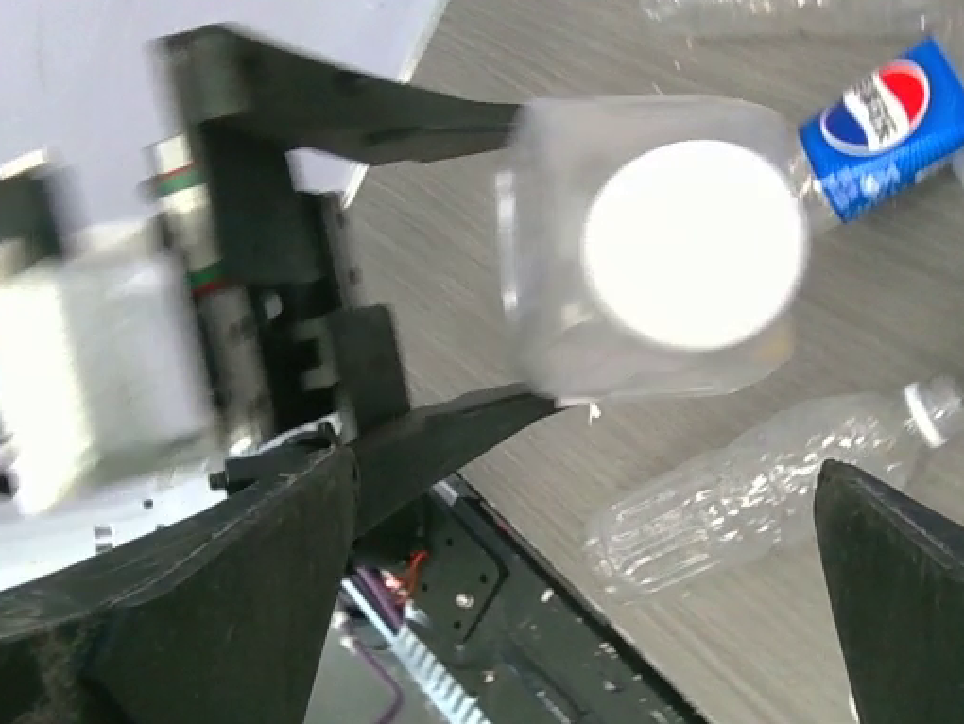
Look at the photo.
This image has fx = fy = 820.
Would a hand coming straight in from the right edge of the frame pass the white cap at (694, 233)'s horizontal position before reaching the Pepsi bottle at (944, 95)'s? -> no
If rows were numbered upward starting from the bottom edge, which of the white cap at (694, 233) or the Pepsi bottle at (944, 95) would be in a higher-numbered row? -> the Pepsi bottle
An instruction says 'move ___ from the Pepsi bottle at (944, 95) to reach the white cap at (694, 233)' in the camera's view. Which word would make it wrong, left or right? -> right
Suppose the Pepsi bottle at (944, 95) and the white cap at (694, 233) traded spots. Would the Pepsi bottle at (944, 95) then be nearer the camera than the white cap at (694, 233)? -> yes
Would an on-camera flash light the white cap at (694, 233) more strongly than the Pepsi bottle at (944, 95)? -> yes
Were the photo printed and hung upside down on a wall, which of the Pepsi bottle at (944, 95) or the white cap at (694, 233) would be seen nearer the floor? -> the Pepsi bottle
